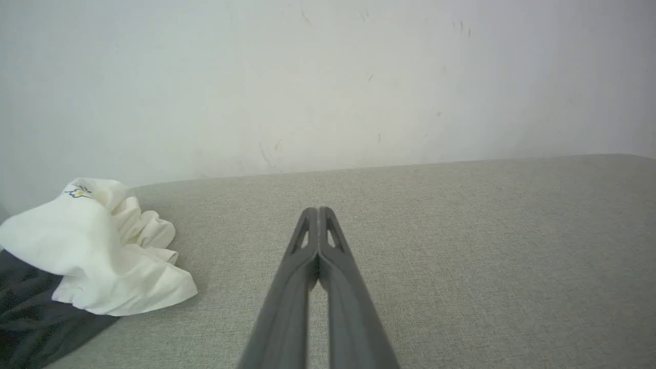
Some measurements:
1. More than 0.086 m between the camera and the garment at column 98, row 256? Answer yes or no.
yes
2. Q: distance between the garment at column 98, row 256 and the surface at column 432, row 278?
0.290 m
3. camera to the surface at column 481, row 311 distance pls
0.215 m
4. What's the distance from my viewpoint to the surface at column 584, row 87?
0.520 m
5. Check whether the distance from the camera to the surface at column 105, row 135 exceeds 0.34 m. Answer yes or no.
yes
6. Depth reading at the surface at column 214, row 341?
0.210 m
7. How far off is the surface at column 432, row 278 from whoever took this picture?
0.243 m
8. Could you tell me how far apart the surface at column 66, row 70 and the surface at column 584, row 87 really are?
1.066 m
